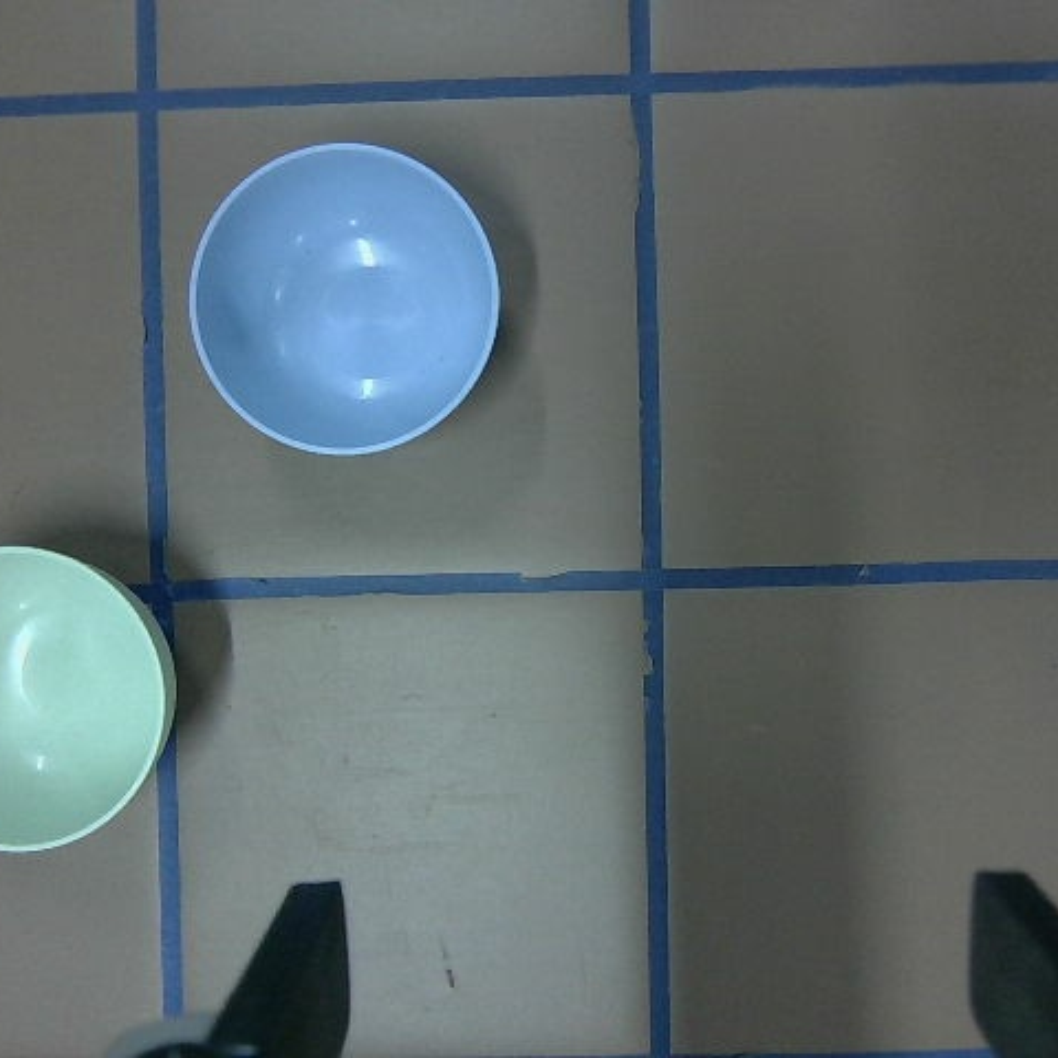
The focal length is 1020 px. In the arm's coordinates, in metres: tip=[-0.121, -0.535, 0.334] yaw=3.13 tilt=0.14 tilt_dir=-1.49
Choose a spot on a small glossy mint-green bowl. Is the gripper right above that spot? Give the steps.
Small glossy mint-green bowl: at (20, 677)
Where the gripper would land: (615, 670)
Gap right in the image: about -0.291 m
Gap up in the image: about 0.004 m
Image right, in the arm's axes = (cos(yaw), sin(yaw)) = (cos(3.13), sin(3.13)) = (-1.000, 0.012)
Image up, in the arm's axes = (-sin(yaw), cos(yaw)) = (-0.012, -1.000)
Move = gap right * image right + gap up * image up = -0.291 * (-1.000, 0.012) + 0.004 * (-0.012, -1.000) = (0.291, -0.007) m
Goal = tip + move = (-0.121, -0.535) + (0.291, -0.007) = (0.170, -0.542) m
Length of the move = sqrt(0.291^2 + (-0.007)^2) = 0.291 m
Lined up (within 0.02 m)? 0.291 >= 0.02, so no
